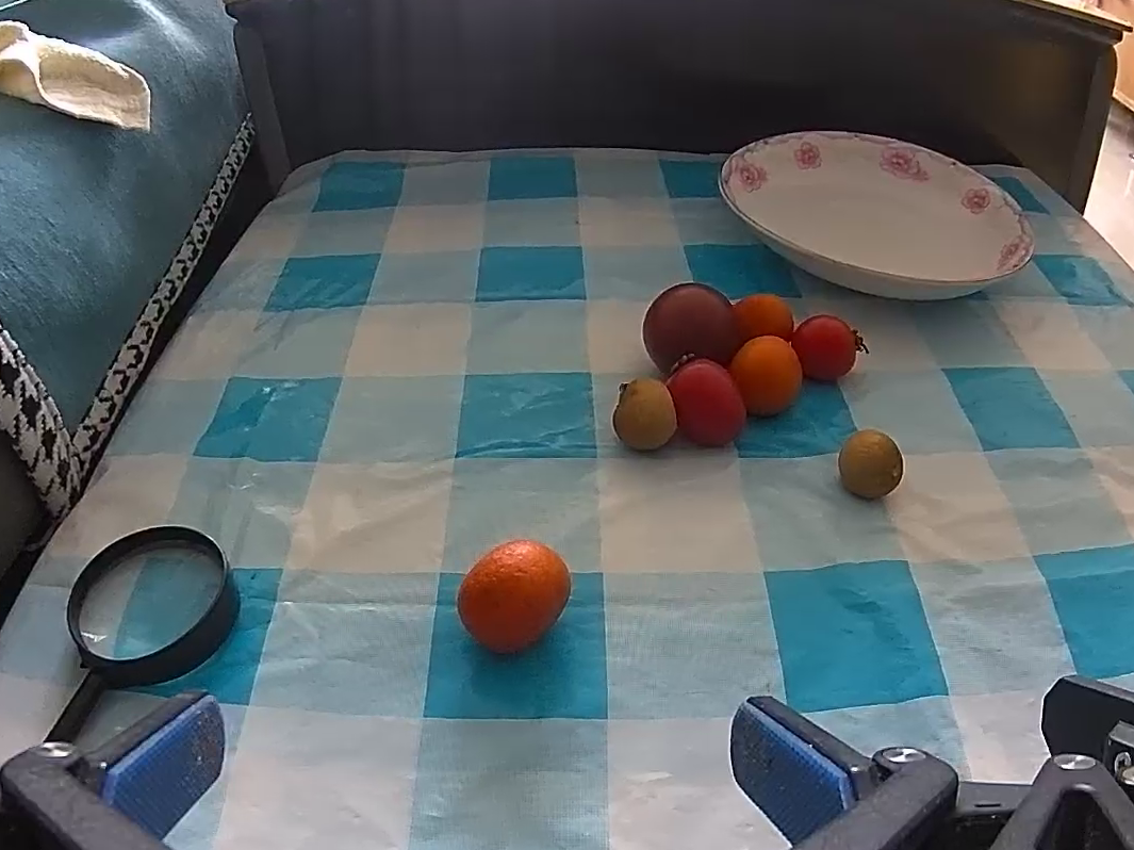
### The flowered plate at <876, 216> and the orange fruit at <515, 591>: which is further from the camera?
flowered plate

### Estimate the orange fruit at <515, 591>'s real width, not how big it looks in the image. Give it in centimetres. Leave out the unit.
3.0

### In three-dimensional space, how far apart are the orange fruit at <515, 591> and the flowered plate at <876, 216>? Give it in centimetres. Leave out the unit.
34.2

